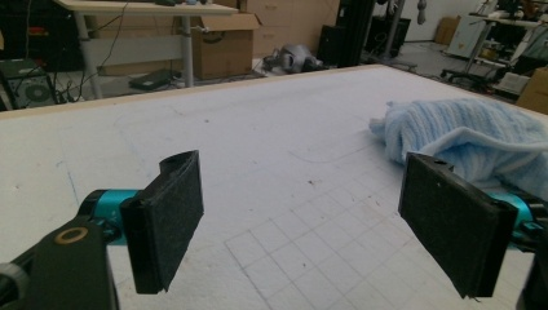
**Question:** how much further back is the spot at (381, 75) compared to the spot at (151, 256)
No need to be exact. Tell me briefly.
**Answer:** I'd say 22 inches.

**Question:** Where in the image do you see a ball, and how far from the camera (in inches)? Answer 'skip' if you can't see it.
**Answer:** skip

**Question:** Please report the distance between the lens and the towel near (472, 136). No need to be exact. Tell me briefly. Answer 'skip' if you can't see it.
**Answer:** Estimated at 10 inches.

